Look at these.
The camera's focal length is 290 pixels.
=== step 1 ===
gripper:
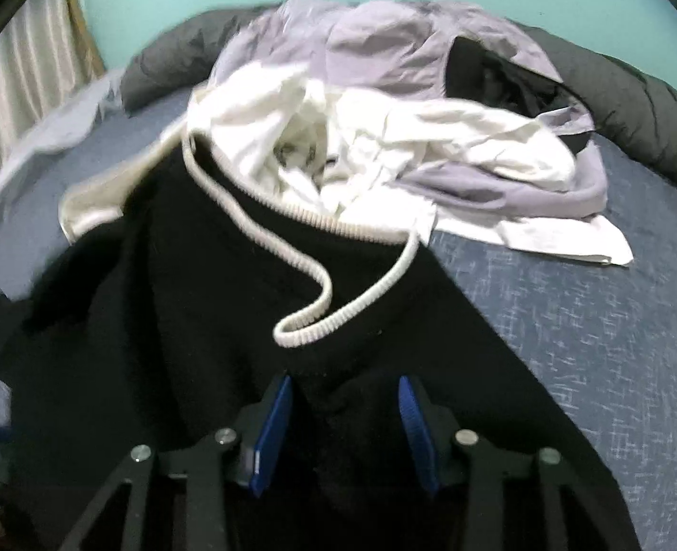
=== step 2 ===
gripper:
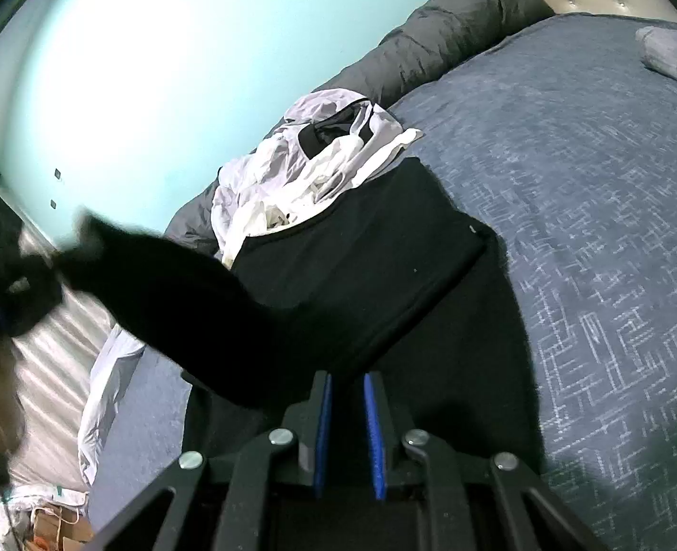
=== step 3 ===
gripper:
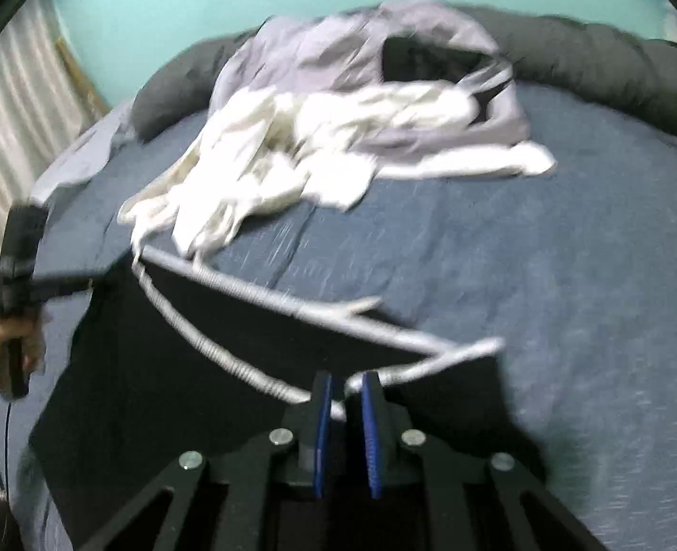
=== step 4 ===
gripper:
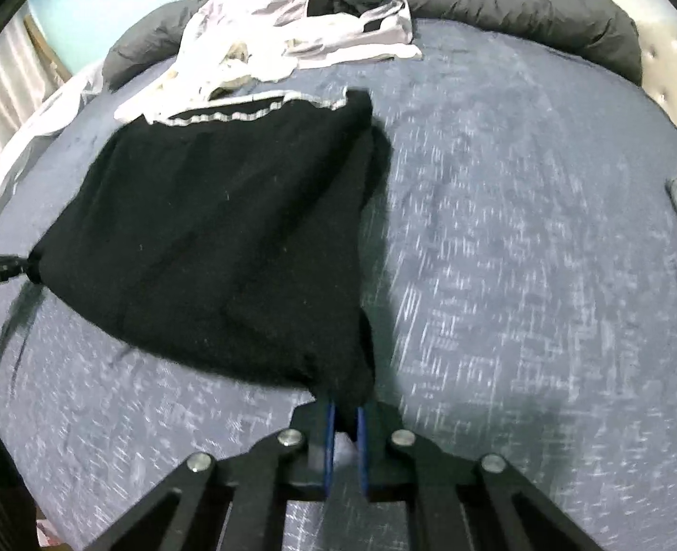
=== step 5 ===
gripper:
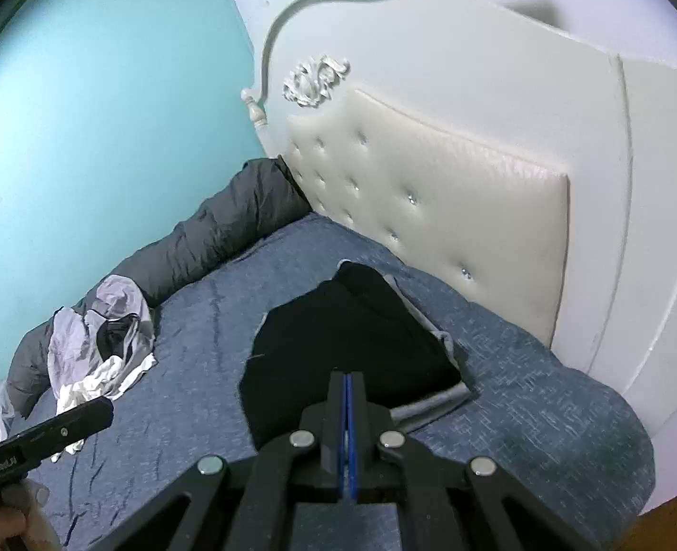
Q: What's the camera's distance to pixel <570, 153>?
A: Approx. 17.3 centimetres.
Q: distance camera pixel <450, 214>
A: Approx. 35.7 centimetres.
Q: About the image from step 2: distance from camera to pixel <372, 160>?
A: Approx. 44.4 centimetres.
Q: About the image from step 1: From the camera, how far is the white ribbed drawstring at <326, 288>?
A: Approx. 14.0 centimetres.
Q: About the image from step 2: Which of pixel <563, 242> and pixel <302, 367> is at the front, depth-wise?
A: Pixel <563, 242>.
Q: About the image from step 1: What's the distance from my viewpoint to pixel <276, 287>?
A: Approx. 14.6 centimetres.
